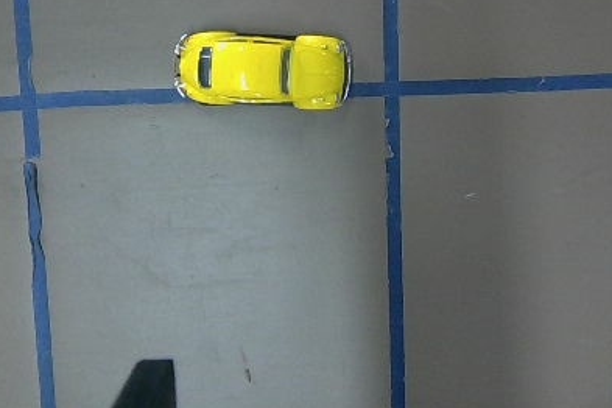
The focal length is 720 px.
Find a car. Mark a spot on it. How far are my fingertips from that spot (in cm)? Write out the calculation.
Where the fingertips would meet: pixel (390, 377), depth ≈ 16.0 cm
Car: pixel (221, 67), depth ≈ 44.5 cm
Forward = object depth − fingertip depth = 44.5 − 16.0 = 28.5 cm
Right of the fingertips ≈ -8.2 cm
Down from the fingertips ≈ -8.8 cm
Straight-line distance = √(forward² + right² + down²) = √(28.5² + (-8.2)² + (-8.8)²) = 30.9 cm
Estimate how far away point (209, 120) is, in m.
0.48
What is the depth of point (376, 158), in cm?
48.9
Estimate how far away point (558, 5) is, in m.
0.48
